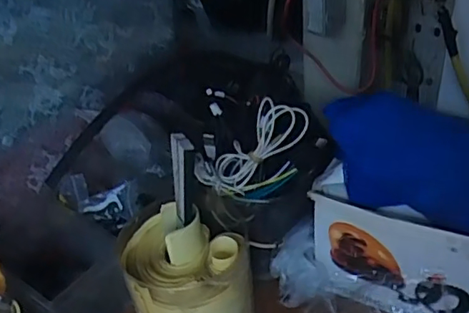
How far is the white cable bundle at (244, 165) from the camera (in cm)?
54.0
